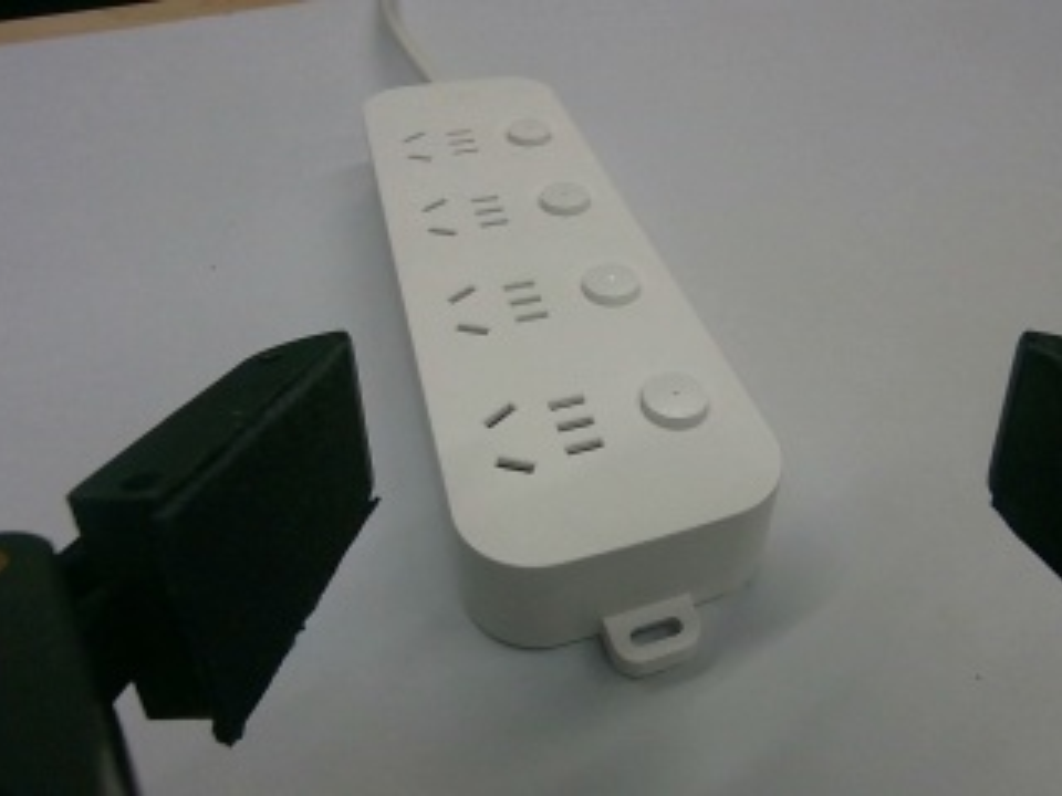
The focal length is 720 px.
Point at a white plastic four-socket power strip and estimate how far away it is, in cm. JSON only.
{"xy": [569, 333], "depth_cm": 17.5}
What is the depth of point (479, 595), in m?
0.14
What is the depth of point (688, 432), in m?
0.16
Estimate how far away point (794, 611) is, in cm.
16.0
